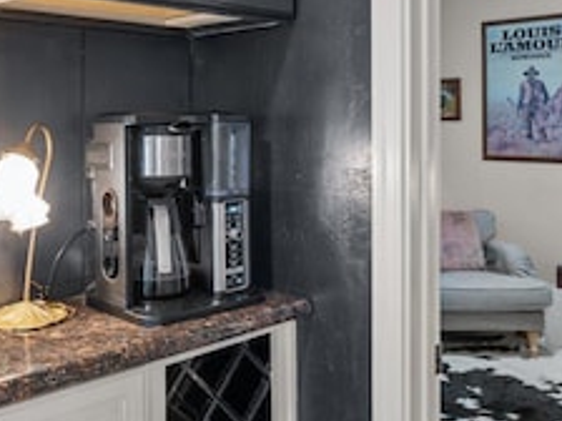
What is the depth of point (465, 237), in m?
4.691
